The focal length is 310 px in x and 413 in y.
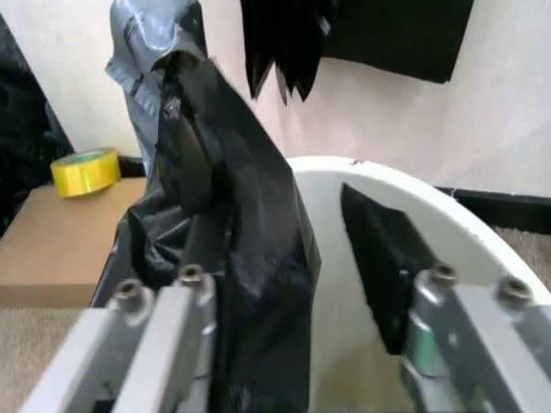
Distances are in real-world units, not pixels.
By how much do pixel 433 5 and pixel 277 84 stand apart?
19.7 centimetres

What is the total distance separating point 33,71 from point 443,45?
2.303ft

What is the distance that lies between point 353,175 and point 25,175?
697 mm

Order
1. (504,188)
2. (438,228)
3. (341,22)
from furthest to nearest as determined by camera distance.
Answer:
(504,188)
(341,22)
(438,228)

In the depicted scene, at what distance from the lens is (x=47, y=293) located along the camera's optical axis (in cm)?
50.6

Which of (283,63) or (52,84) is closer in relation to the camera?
(283,63)

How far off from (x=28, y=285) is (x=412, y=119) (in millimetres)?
641

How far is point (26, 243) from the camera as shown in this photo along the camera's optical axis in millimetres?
542

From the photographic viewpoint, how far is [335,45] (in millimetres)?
395

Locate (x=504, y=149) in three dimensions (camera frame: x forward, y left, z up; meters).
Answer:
(0.439, -0.314, 0.058)

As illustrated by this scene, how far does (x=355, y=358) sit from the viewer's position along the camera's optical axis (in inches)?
11.86

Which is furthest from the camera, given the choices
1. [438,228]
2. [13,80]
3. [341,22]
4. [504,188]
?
[13,80]

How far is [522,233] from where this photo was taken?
498 millimetres

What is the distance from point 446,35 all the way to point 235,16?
26.2cm

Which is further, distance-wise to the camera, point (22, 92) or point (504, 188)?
point (22, 92)

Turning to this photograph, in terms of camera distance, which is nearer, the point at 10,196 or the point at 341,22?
the point at 341,22

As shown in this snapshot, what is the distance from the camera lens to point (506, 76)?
38.6cm

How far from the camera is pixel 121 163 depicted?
0.653 metres

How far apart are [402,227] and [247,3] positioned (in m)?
0.288

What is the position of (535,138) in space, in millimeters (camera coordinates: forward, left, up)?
(419, -338, 67)

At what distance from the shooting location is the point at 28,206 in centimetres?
59.6

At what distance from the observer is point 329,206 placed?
0.252 metres

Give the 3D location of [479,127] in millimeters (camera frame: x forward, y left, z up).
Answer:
(431, -275, 80)
